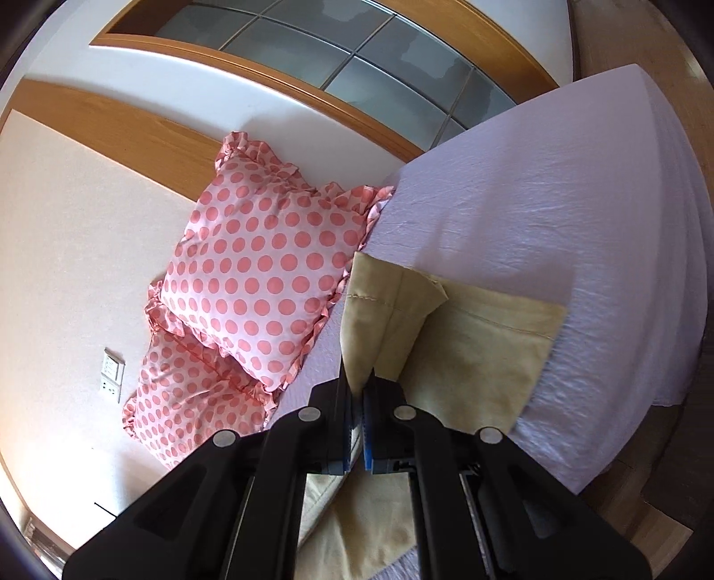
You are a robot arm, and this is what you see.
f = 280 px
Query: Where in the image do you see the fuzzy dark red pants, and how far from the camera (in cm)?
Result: not in view
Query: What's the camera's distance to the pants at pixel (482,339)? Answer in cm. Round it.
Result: about 13 centimetres
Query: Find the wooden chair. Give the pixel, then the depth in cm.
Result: not visible
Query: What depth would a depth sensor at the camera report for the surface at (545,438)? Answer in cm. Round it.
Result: about 7 centimetres
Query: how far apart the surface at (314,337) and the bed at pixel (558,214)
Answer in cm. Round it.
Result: about 37 centimetres
